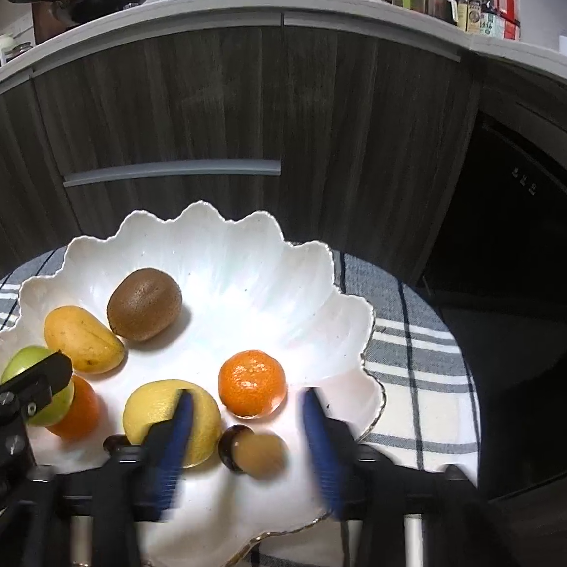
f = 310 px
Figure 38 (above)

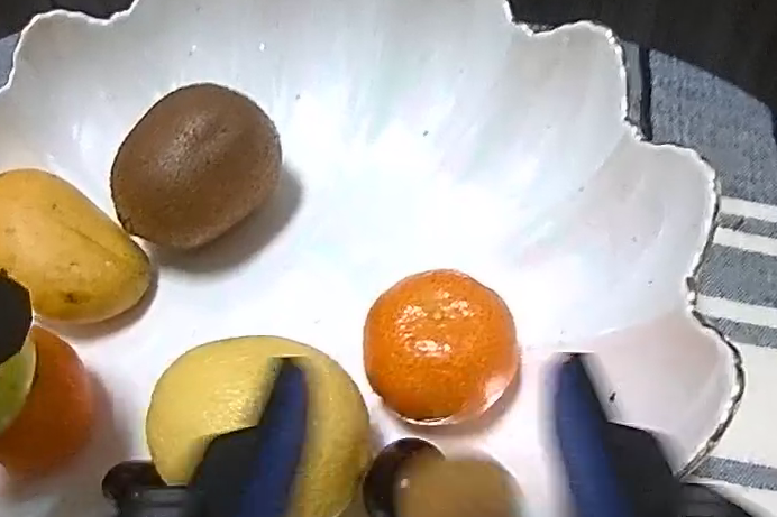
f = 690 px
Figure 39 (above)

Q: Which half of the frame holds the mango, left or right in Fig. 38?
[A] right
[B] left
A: B
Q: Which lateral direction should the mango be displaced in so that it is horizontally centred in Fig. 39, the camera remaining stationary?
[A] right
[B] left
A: A
